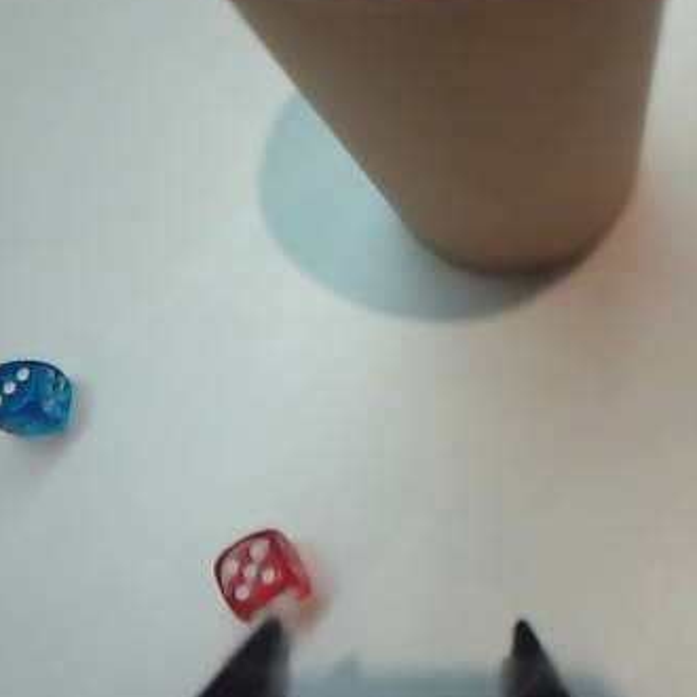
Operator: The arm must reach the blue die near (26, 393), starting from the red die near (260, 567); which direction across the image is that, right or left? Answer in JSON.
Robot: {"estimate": "left"}
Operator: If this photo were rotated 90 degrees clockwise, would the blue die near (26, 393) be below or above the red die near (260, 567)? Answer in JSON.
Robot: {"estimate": "above"}
